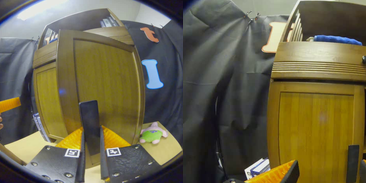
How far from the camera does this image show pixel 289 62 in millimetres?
361

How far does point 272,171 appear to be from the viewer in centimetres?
11.2

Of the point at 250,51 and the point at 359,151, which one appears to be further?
the point at 250,51

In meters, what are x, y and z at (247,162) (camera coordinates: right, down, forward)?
(-0.231, 0.491, 0.702)

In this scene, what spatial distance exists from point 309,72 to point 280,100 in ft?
0.381

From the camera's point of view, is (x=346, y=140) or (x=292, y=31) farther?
(x=292, y=31)

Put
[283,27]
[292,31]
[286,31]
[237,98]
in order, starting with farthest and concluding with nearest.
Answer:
[283,27] → [237,98] → [292,31] → [286,31]

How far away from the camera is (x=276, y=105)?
0.341m

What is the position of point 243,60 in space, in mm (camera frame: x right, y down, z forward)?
(-224, -231, 811)

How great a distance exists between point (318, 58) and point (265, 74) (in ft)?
1.641

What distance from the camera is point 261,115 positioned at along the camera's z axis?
0.774 m

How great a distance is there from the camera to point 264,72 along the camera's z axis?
805 millimetres

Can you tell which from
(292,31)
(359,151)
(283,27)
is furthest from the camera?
(283,27)

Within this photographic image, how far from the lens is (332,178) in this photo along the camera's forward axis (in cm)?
25.0

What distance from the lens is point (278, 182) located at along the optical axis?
3.57 inches

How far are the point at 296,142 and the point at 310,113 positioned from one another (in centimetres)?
9.7

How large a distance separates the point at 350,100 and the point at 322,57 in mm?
162

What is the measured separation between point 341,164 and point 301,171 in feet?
0.381

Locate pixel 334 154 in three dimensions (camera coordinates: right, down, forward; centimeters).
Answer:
(14.6, 19.4, 26.5)

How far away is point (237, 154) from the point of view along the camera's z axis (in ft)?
2.194

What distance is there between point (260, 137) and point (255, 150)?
109 millimetres

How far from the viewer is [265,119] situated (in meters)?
0.767

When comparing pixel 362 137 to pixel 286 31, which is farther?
pixel 286 31
